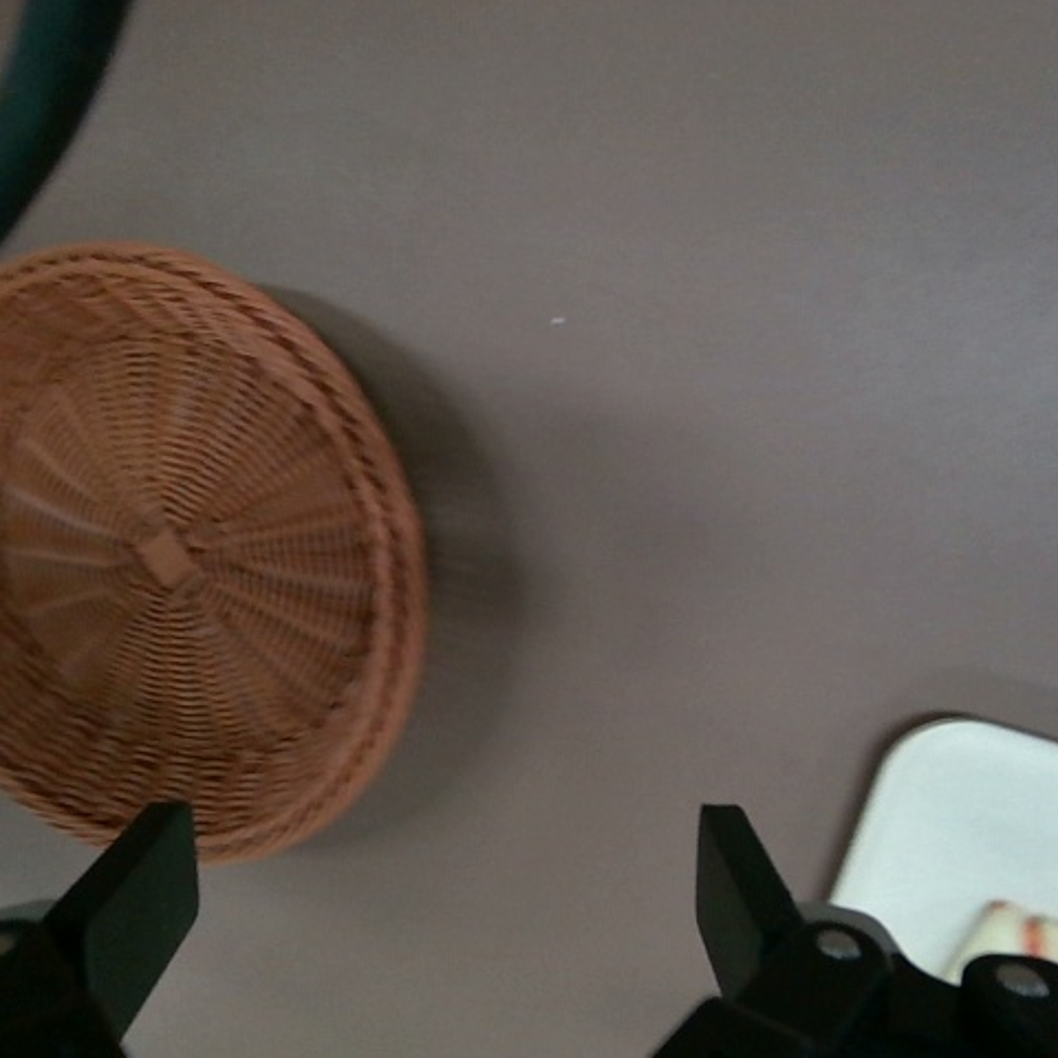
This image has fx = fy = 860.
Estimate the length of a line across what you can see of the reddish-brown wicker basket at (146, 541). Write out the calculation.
Real size: about 28.8 cm
Opposite edges: (5, 264), (292, 840)
Size in pixels = sqrt((292 - 5)^2 + (840 - 264)^2) = 644 px
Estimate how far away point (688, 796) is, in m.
0.408
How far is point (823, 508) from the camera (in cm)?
36.8
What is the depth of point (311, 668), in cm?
42.4
